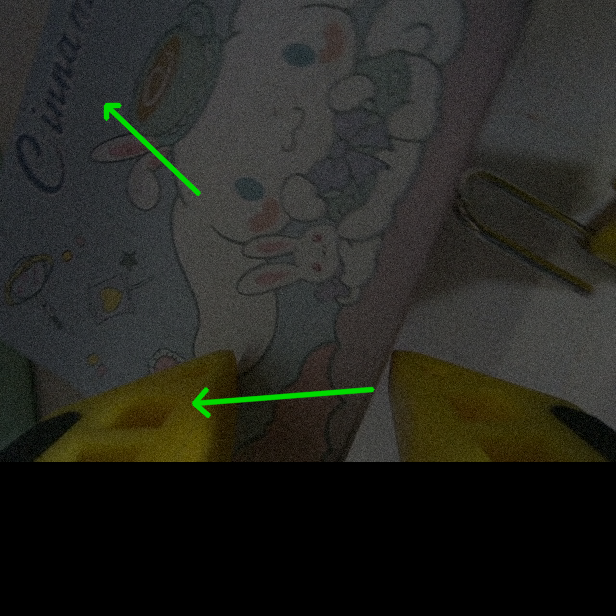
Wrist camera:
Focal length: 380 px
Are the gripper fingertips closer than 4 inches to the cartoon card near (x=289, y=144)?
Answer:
yes
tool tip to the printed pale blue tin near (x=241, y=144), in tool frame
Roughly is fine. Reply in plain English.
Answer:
1 inch left, 2 inches up and 1 inch forward in the hand's frame.
